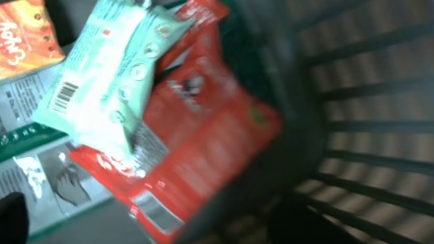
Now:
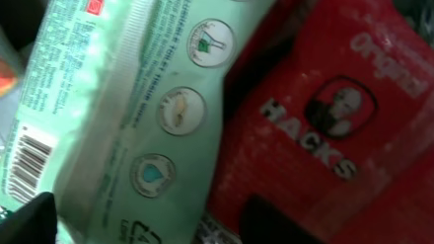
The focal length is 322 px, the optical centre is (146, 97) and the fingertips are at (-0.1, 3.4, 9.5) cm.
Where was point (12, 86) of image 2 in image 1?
[62, 59]
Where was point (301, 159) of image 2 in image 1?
[180, 101]
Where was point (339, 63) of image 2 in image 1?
[196, 66]
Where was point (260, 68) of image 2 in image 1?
[169, 68]
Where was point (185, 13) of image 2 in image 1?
[143, 39]
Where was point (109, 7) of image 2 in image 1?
[112, 33]
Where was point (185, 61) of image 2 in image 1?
[142, 55]
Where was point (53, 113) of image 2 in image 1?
[82, 71]
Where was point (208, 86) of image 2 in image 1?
[149, 64]
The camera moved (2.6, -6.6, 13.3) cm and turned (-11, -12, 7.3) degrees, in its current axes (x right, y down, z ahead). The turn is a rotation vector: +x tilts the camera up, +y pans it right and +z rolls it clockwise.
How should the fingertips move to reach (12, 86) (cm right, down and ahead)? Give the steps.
Same point in image 1: (62, 59)
Lens distortion: small
Corrected for the turn = (62, 59) rotated by (11, 12, -7.3) degrees = (121, 3)
Disparity in x = 121 - 12 = 109 px
Pixels from centre = 121 - 146 = -25 px
Depth = (focal length * move right - pixels from centre * move ahead) / disparity = (322 * 2.6 - (-25) * 13.3) / 109 = (837.2 - (-332.5)) / 109 = 1169.7 / 109 = 10.7 cm
Right of the camera = (x - centre x) * depth / focal length = (12 - 146) * 10.7 / 322 = -4.5 cm
Down from the camera = (y - centre y) * depth / focal length = (86 - 97) * 10.7 / 322 = -0.4 cm
From the fingertips = (right, down, depth) - fingertips = (-4.5, -0.4, 10.7) - (-0.1, 3.4, 9.5) = (-4.4, -3.8, 1.2) cm
Between the fingers? no
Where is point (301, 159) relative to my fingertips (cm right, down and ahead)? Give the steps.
Same point in image 1: (180, 101)
Lens distortion: small
Corrected for the turn = (180, 101) rotated by (11, 12, -7.3) degrees = (248, 28)
Disparity in y = 28 - 159 = -131 px
Pixels from centre = 28 - 97 = -69 px
Depth = (focal length * move down - pixels from centre * move ahead) / disparity = (322 * (-6.6) - (-69) * 13.3) / (-131) = (-2125.2 - (-917.7)) / (-131) = -1207.5 / (-131) = 9.2 cm
Right of the camera = (x - centre x) * depth / focal length = (301 - 146) * 9.2 / 322 = 4.4 cm
Down from the camera = (y - centre y) * depth / focal length = (159 - 97) * 9.2 / 322 = 1.8 cm
From the fingertips = (right, down, depth) - fingertips = (4.4, 1.8, 9.2) - (-0.1, 3.4, 9.5) = (4.5, -1.6, -0.3) cm
Between the fingers? maybe
